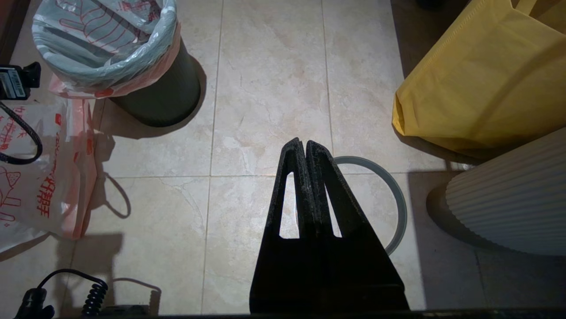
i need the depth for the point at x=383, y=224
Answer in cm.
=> approximately 66.1 centimeters
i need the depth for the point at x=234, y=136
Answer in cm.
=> approximately 73.2 centimeters
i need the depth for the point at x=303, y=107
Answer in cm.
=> approximately 75.2 centimeters
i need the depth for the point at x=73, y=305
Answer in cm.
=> approximately 61.9 centimeters
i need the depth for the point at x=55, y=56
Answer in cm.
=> approximately 52.9 centimeters
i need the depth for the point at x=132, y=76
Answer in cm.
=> approximately 50.8 centimeters
